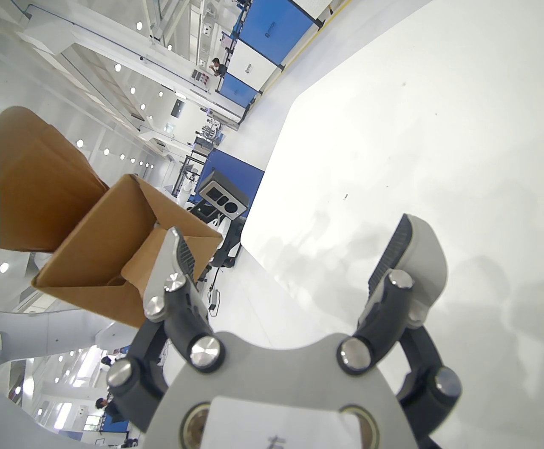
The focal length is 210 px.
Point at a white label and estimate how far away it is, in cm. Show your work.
Position in the image: (235, 423)
Endpoints: (206, 422), (358, 422)
Size in the image = 358 - 206 = 152 px
Actual size ≈ 3.4 cm
Distance from the camera = focal length × actual size / size in the image = 210 × 3.4 / 152 = 4.7 cm
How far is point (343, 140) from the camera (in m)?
0.43
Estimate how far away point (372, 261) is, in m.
0.27
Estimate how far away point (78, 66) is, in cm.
389.6
